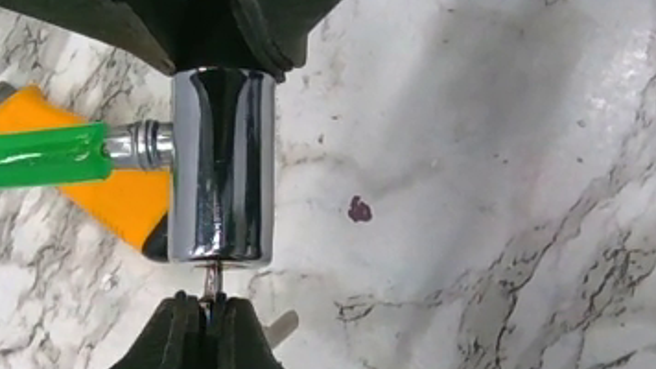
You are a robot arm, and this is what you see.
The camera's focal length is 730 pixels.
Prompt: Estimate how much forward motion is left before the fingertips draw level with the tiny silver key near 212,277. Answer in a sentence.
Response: Along the tool axis, the tiny silver key near 212,277 sits beyond the tool tip by 0.006 m.

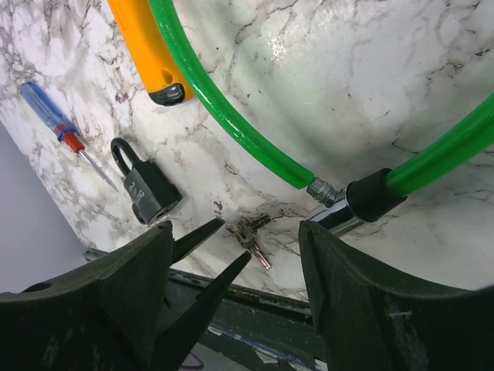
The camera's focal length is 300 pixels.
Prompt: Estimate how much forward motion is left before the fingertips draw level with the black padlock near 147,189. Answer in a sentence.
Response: Along the tool axis, the black padlock near 147,189 sits beyond the tool tip by 0.095 m.

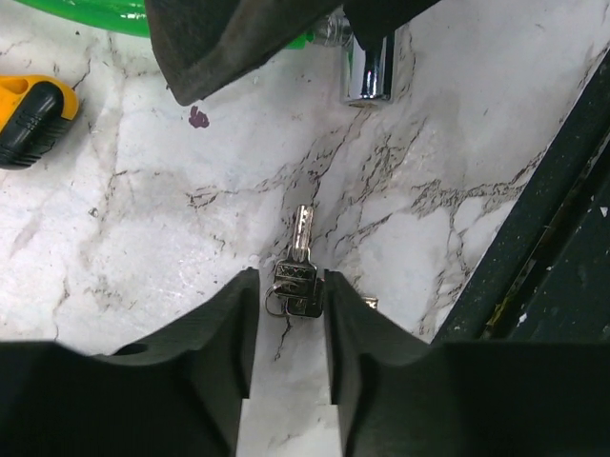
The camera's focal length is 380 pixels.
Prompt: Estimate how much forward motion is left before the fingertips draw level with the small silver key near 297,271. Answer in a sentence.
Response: Along the tool axis, the small silver key near 297,271 sits beyond the tool tip by 0.010 m.

